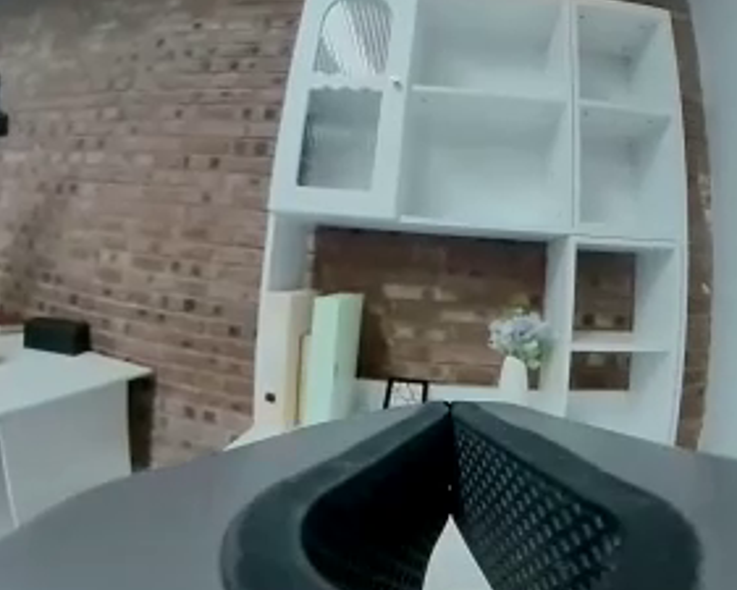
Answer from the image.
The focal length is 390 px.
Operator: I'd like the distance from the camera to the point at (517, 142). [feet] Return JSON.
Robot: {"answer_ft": 3.4}
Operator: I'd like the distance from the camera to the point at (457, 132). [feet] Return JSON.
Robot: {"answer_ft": 3.5}
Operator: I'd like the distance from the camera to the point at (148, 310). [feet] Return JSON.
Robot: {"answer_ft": 4.4}
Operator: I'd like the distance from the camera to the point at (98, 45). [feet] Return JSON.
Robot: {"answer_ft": 4.4}
